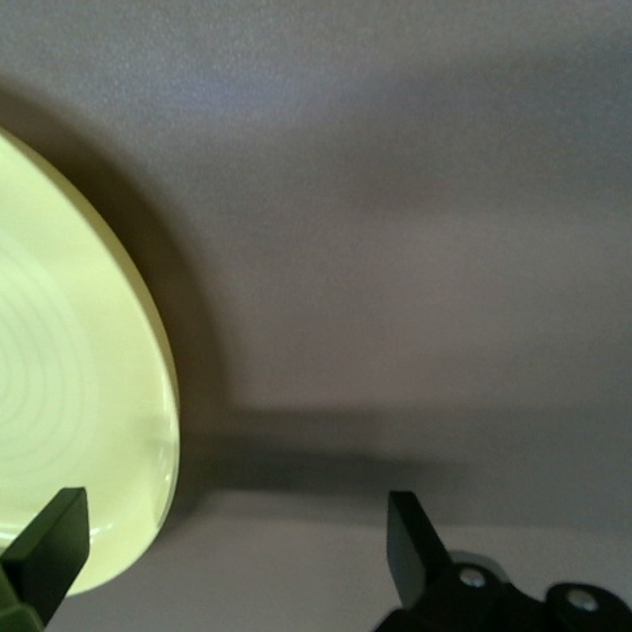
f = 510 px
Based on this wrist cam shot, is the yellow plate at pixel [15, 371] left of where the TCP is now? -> yes
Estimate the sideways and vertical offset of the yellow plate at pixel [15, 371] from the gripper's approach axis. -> To line the gripper up with the yellow plate at pixel [15, 371] in its own frame, it should move 74 millimetres to the left and 42 millimetres up.
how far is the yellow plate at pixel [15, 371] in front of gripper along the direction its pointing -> The gripper's remaining advance to be level with the yellow plate at pixel [15, 371] is 7 millimetres.
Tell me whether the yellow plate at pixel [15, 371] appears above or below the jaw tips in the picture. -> The yellow plate at pixel [15, 371] appears above the jaw tips in the picture.
